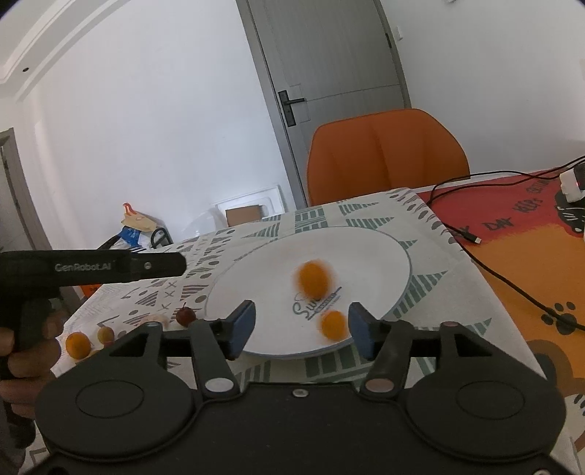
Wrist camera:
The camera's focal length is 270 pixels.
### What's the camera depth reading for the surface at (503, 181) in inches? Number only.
17.3

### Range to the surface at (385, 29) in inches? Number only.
50.7

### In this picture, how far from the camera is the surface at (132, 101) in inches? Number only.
60.0

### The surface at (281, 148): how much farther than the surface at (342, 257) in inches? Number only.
52.9

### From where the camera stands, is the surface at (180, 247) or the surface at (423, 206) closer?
surface at (423, 206)

